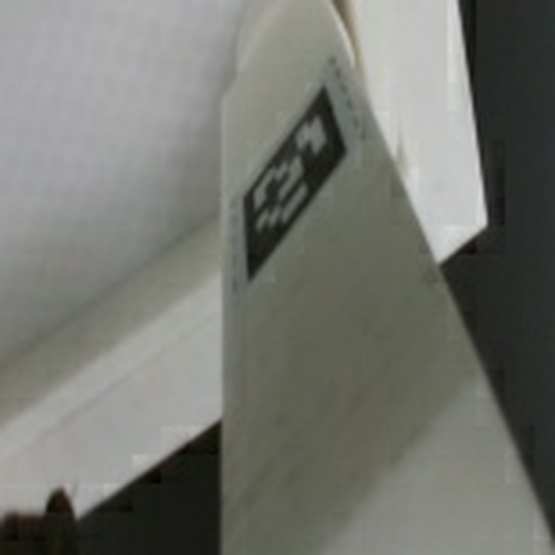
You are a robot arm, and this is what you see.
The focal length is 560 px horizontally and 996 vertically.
[INFO] point <427, 395> range from camera: 56 mm
[INFO] depth to point <499, 5>: 186 mm
[INFO] camera-to-point <73, 316> distance: 195 mm
